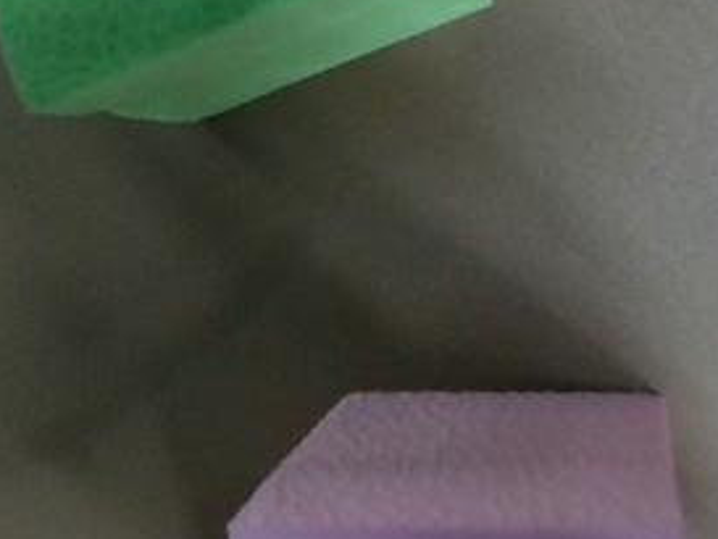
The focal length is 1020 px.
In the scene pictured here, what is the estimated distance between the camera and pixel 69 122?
0.650 feet

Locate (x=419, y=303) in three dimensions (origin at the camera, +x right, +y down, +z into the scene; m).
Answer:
(0.011, 0.006, 0.187)

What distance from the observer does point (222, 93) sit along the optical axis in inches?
6.64

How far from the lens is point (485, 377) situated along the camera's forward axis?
185 millimetres

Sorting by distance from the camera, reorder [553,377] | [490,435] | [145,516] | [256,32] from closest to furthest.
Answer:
[256,32] → [490,435] → [553,377] → [145,516]

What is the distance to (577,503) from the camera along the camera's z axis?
0.126 meters

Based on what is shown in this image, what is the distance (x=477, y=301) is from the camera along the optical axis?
184 millimetres

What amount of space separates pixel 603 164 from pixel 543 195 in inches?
0.47

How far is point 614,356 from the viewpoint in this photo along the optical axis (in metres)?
0.179

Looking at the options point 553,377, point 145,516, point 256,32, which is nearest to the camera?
point 256,32

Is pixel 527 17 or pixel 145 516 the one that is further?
pixel 145 516

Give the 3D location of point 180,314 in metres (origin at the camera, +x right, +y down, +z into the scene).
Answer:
(-0.033, 0.008, 0.199)

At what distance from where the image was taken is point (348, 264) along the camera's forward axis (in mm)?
189

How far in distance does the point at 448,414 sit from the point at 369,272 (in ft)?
0.102

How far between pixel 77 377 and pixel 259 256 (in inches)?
1.75

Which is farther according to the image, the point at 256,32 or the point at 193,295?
the point at 193,295

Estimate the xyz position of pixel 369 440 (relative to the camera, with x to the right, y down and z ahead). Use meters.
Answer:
(0.002, 0.026, 0.161)

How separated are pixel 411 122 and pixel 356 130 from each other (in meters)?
0.010

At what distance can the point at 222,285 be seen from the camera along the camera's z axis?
19.6cm

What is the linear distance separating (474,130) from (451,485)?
6.9 cm

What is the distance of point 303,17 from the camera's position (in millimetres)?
130

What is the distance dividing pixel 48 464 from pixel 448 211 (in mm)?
95

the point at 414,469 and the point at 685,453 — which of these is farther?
the point at 685,453
